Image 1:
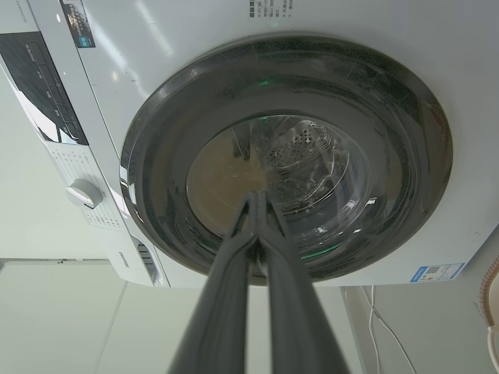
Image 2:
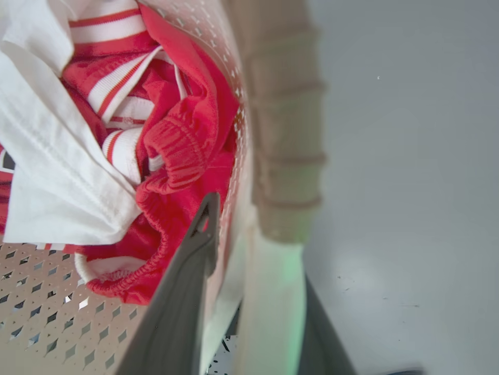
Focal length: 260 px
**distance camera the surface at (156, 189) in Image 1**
40.6cm

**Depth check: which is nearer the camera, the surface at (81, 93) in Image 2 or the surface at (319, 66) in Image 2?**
the surface at (81, 93) in Image 2

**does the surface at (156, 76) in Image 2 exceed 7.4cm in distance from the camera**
yes

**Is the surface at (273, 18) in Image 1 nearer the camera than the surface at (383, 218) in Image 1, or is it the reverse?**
the surface at (273, 18) in Image 1

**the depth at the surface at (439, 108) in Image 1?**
31.8cm

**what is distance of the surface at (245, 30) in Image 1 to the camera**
28.9cm

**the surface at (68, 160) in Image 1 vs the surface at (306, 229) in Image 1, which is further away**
the surface at (306, 229) in Image 1

